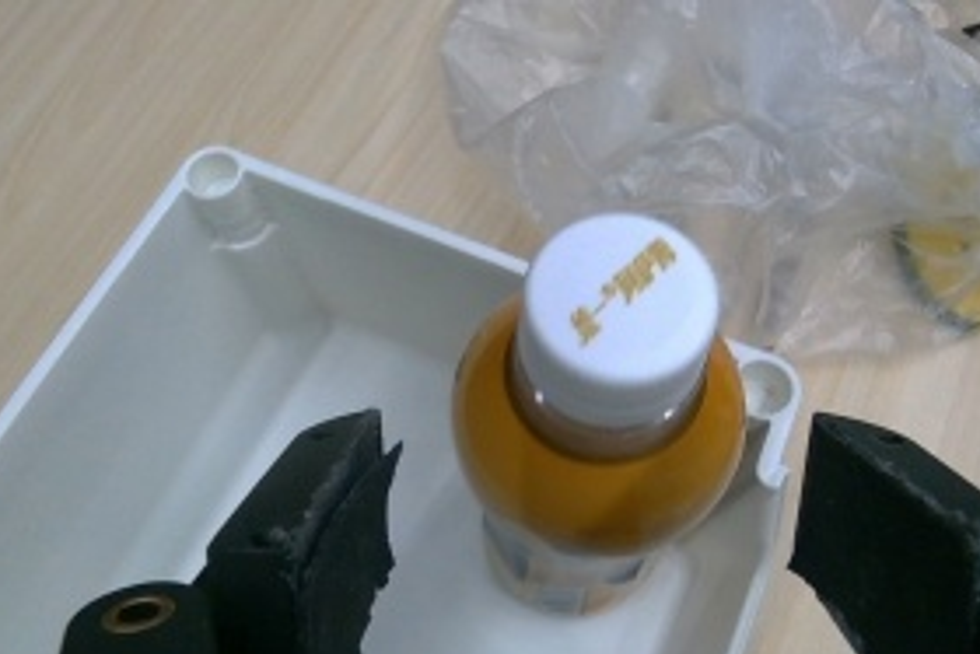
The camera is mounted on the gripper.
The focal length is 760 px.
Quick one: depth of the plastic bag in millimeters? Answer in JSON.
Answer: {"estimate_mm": 263}
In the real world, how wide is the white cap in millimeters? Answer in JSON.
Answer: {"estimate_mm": 28}
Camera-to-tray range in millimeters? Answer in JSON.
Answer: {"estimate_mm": 284}
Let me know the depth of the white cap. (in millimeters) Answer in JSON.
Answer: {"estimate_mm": 111}
